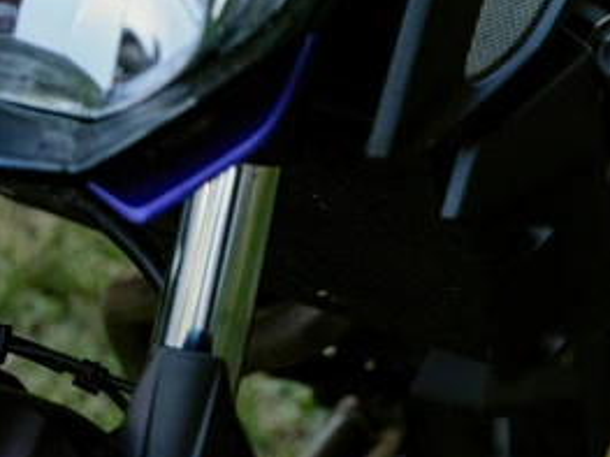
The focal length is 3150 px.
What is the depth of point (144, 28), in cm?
135.5
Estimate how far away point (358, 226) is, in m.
1.608
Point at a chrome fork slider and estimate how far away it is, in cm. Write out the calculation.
Pixel: (219, 265)
Edges: (198, 349), (247, 165)
Size in the image = sqrt((247 - 198)^2 + (349 - 165)^2) = 190 px
Physical size ≈ 8.7 cm
Depth = focal length * physical size / size in the image = 3150 * 8.7 / 190 = 144.2 cm
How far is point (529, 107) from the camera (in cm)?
152.9
